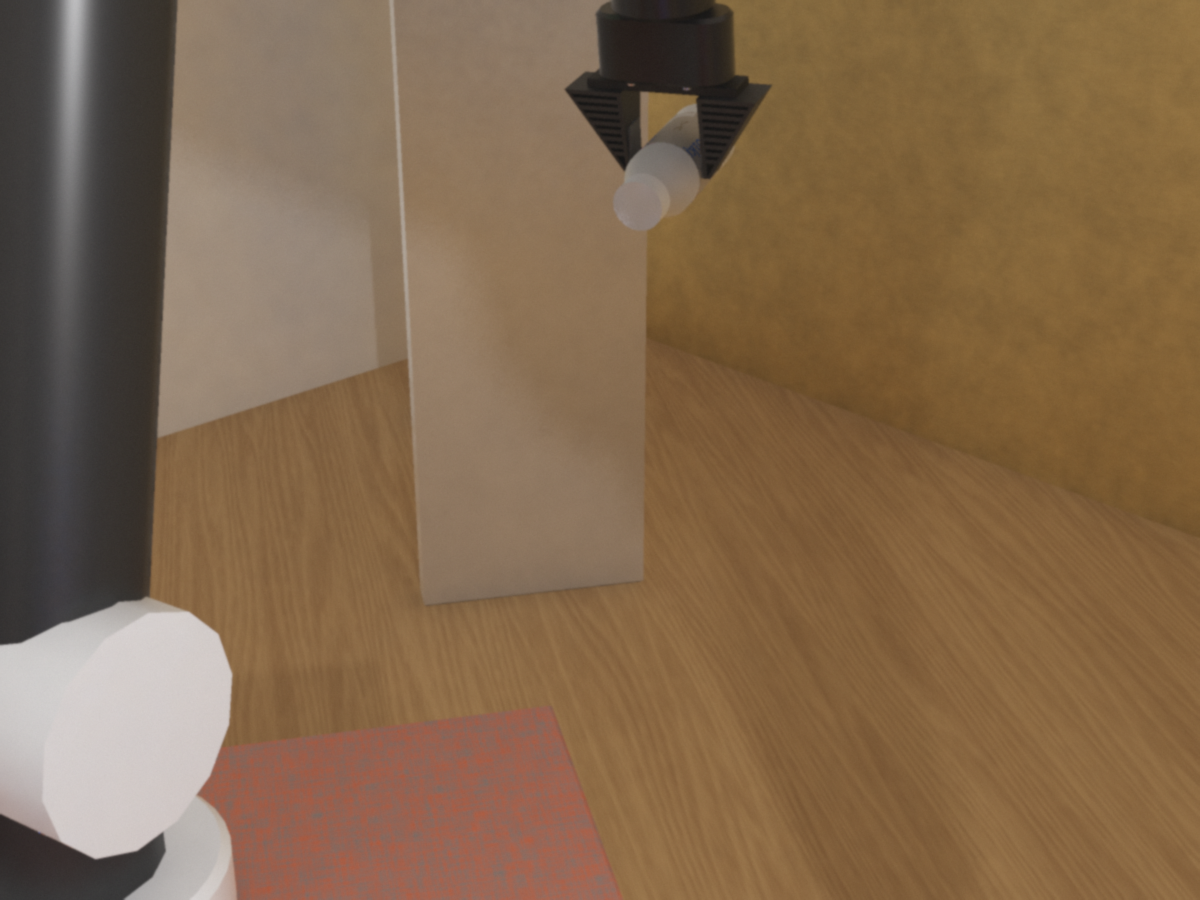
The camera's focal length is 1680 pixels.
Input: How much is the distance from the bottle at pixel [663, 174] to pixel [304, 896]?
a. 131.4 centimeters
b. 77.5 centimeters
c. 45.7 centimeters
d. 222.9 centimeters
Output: c
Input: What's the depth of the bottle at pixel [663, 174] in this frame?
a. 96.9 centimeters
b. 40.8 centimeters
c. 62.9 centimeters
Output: a
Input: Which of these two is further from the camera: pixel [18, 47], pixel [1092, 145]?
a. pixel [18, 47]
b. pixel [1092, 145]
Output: b
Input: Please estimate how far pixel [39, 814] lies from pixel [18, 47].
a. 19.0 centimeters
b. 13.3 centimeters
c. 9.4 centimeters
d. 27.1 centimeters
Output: d
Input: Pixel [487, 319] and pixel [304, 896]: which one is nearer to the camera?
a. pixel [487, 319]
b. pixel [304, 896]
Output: b
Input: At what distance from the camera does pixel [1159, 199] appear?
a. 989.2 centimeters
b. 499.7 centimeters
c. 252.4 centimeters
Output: c
